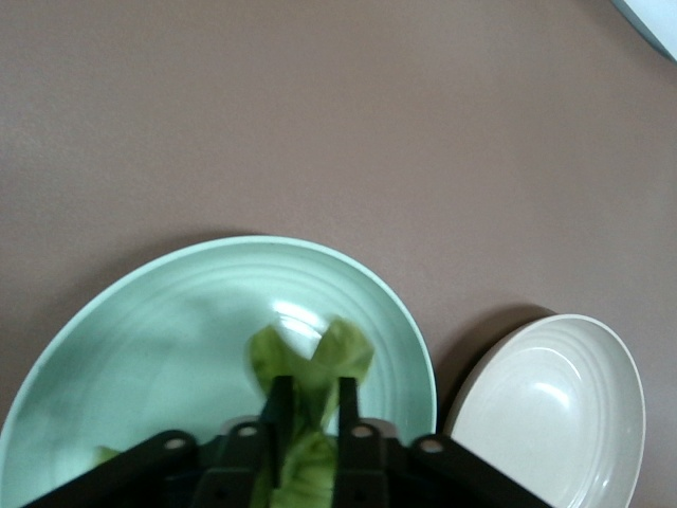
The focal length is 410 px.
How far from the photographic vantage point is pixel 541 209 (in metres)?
0.295

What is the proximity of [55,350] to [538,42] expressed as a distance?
33.6cm

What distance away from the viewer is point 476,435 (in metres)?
0.272

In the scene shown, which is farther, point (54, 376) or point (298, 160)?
point (298, 160)

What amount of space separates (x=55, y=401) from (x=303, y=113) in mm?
172

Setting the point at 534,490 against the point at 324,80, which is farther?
the point at 534,490

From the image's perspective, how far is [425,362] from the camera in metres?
0.226

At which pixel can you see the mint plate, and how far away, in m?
(149,340), 0.183 m

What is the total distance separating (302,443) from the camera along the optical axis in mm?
142

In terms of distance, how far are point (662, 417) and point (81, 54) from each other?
20.03 inches

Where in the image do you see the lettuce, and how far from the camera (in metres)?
(314,360), 0.165 metres

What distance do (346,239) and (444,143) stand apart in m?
0.091

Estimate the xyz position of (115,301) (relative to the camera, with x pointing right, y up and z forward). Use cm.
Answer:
(-9.1, -1.7, 16.5)

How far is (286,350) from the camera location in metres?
0.166

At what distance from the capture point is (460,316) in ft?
0.878

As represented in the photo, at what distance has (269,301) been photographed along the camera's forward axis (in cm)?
20.7

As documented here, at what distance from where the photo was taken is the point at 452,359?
0.873ft

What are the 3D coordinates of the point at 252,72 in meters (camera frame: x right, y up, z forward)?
(-0.045, 0.093, 0.204)

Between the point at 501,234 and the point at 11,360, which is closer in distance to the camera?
the point at 11,360
